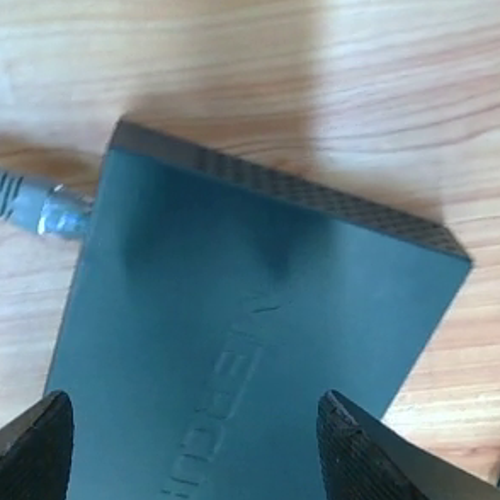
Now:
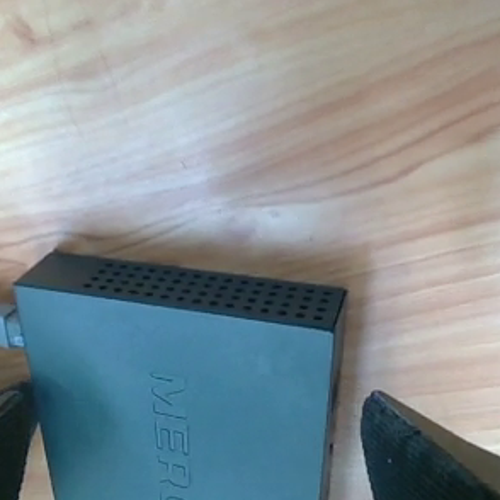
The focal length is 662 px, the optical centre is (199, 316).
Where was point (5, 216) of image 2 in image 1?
out of view
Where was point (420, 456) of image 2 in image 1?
on the gripper
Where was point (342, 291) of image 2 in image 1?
moved
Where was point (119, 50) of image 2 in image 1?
out of view
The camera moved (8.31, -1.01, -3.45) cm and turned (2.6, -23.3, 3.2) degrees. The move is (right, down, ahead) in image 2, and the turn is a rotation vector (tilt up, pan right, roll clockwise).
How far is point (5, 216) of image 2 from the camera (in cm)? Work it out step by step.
In image 1: out of view, so can't triangulate
Depth by eye: about 22.2 cm
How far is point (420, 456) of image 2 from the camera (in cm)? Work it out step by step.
In image 1: it moves with the camera, so can't triangulate
Depth by eye: about 10.9 cm
